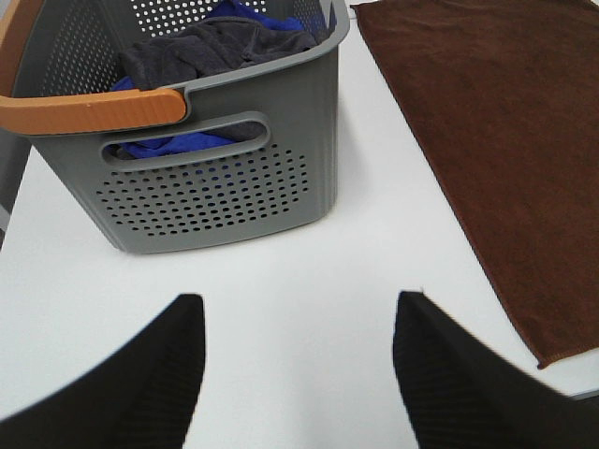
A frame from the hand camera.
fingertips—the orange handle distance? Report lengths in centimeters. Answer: 22.6 centimeters
